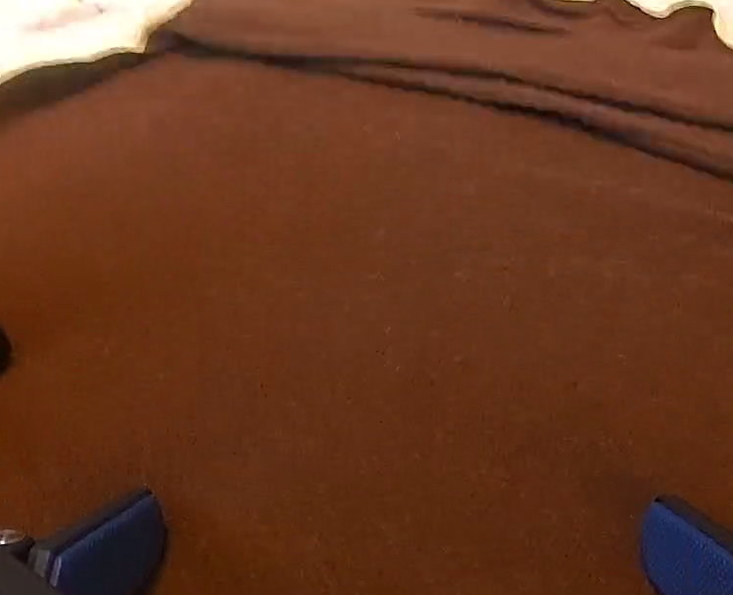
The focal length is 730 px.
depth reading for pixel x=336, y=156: 27 cm
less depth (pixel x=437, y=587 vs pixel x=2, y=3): Pixel x=437, y=587
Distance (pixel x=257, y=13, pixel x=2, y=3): 28 cm
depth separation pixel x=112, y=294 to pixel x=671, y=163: 6 cm
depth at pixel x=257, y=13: 41 cm
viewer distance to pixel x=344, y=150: 27 cm
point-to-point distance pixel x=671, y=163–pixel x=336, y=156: 13 cm
